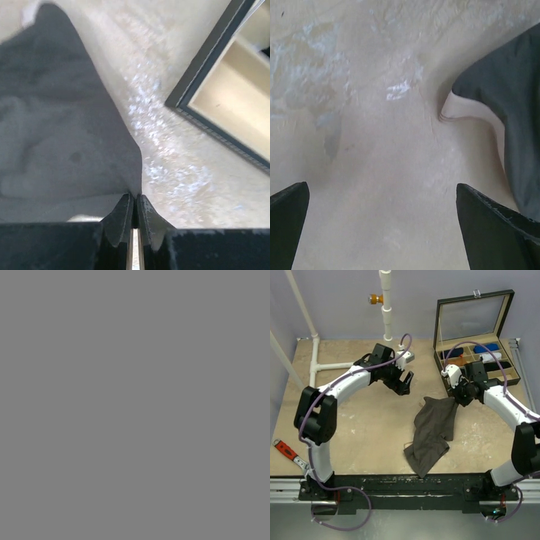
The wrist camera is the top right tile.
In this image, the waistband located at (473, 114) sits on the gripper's right.
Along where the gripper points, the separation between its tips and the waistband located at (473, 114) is 10.1 cm.
